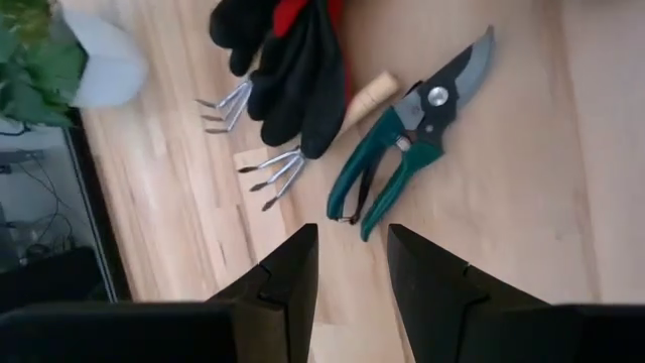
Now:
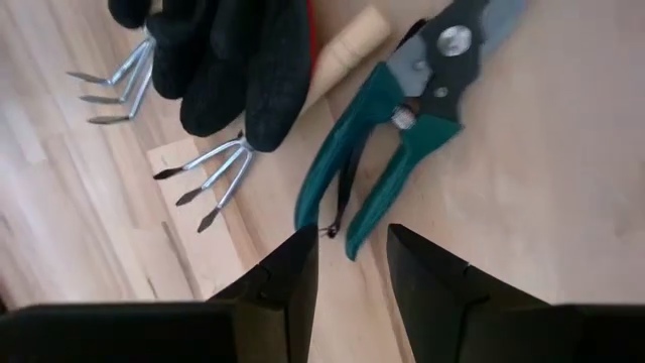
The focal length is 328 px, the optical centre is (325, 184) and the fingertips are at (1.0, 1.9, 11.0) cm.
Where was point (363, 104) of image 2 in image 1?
[377, 132]
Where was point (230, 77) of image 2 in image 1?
[294, 110]
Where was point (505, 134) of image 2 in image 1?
[475, 159]
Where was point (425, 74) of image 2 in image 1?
[419, 116]
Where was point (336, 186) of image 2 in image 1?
[358, 188]
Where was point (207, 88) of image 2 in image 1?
[279, 115]
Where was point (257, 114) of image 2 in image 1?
[309, 134]
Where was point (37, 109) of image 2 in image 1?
[167, 120]
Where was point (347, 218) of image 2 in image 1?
[364, 211]
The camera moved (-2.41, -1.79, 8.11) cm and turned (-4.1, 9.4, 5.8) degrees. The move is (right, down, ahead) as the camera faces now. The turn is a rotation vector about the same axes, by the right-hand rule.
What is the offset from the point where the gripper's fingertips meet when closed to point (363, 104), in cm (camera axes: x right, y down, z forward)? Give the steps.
Same point in image 1: (377, 132)
Lens distortion: small
Without the rotation = (377, 132) rotated by (4.1, -9.4, -5.8) degrees = (316, 106)
Parallax in x = 316 − 363 = -47 px
Pixels from centre = 316 − 325 = -9 px
Depth = (focal length × move right − pixels from centre × move ahead) ÷ parallax = (328 × (-2.41) − (-9) × 8.11) ÷ (-47) = (-790.48 − (-72.99)) ÷ (-47) = -717.49 ÷ (-47) = 15.3 cm
Right of the camera = (x − centre x) × depth ÷ focal length = (363 − 325) × 15.3 ÷ 328 = 1.8 cm
Down from the camera = (y − centre y) × depth ÷ focal length = (104 − 184) × 15.3 ÷ 328 = -3.7 cm
From the fingertips = (right, down, depth) − fingertips = (1.8, -3.7, 15.3) − (1.0, 1.9, 11.0) = (0.8, -5.6, 4.3) cm
Would the fingertips close on that exact spot? no
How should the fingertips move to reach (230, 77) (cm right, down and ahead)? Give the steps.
Same point in image 1: (294, 110)
Lens distortion: small
Without the rotation = (294, 110) rotated by (4.1, -9.4, -5.8) degrees = (228, 89)
Parallax in y = 89 − 77 = 12 px
Pixels from centre = 89 − 184 = -95 px
Depth = (focal length × move down − pixels from centre × move ahead) ÷ parallax = (328 × (-1.79) − (-95) × 8.11) ÷ 12 = (-587.12 − (-770.45)) ÷ 12 = 183.33 ÷ 12 = 15.3 cm
Right of the camera = (x − centre x) × depth ÷ focal length = (230 − 325) × 15.3 ÷ 328 = -4.4 cm
Down from the camera = (y − centre y) × depth ÷ focal length = (77 − 184) × 15.3 ÷ 328 = -5.0 cm
From the fingertips = (right, down, depth) − fingertips = (-4.4, -5.0, 15.3) − (1.0, 1.9, 11.0) = (-5.4, -6.9, 4.3) cm
Would the fingertips close on that exact spot? no
